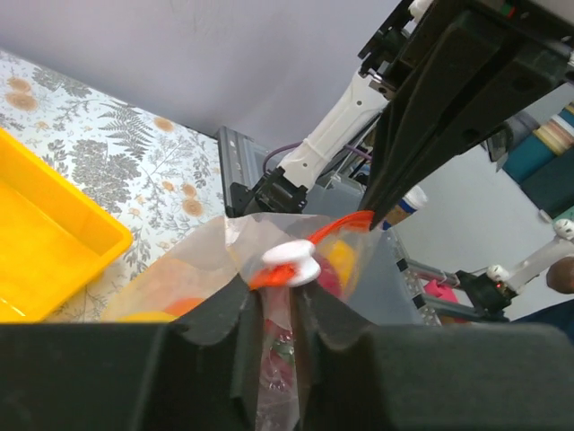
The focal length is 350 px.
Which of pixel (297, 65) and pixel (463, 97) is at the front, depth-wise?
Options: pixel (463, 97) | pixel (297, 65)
pixel (463, 97)
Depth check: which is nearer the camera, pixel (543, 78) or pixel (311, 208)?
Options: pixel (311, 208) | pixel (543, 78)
pixel (543, 78)
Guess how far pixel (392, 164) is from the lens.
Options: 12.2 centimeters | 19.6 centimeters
19.6 centimeters
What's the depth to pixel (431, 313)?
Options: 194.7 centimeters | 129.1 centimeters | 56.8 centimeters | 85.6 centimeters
85.6 centimeters
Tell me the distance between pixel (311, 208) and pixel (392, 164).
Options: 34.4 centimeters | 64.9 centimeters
64.9 centimeters
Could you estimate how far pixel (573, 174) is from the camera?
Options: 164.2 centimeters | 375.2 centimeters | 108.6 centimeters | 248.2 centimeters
164.2 centimeters
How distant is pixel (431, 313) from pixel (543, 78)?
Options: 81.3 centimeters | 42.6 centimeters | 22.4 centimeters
81.3 centimeters
